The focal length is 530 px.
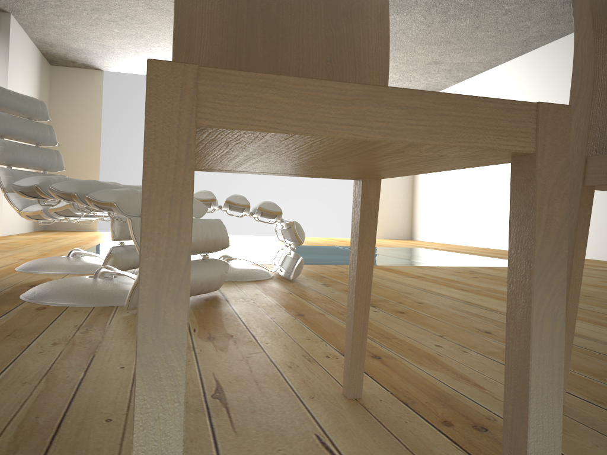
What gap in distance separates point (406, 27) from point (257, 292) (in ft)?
14.7

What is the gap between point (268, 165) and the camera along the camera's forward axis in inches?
28.6

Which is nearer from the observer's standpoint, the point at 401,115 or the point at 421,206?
the point at 401,115

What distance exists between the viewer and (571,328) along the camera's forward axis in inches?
36.2

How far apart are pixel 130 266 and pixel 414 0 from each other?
387cm

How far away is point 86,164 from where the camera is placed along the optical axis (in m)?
7.92

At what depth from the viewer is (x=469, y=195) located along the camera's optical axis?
759cm

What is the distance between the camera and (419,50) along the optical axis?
650 centimetres

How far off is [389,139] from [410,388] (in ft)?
2.22

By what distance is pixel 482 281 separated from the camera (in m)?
2.91

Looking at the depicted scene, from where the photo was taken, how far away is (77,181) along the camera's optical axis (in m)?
1.75

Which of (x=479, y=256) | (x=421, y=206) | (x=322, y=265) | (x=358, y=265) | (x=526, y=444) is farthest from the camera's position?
(x=421, y=206)

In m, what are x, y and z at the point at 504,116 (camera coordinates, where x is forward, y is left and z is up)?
(0.50, -0.19, 0.09)

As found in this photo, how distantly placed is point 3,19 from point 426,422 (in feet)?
21.3

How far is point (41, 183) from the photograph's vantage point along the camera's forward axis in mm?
1767

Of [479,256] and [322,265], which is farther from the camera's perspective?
[479,256]

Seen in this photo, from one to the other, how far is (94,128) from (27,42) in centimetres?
170

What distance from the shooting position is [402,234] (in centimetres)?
925

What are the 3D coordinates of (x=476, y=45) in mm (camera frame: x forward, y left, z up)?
(6259, -2065, 1984)

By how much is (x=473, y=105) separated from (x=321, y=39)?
1.39 feet

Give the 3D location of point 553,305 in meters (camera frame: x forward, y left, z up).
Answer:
(0.51, -0.24, -0.09)

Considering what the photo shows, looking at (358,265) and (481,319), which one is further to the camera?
(481,319)

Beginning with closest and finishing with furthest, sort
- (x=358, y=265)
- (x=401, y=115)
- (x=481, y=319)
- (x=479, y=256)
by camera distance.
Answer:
(x=401, y=115) < (x=358, y=265) < (x=481, y=319) < (x=479, y=256)
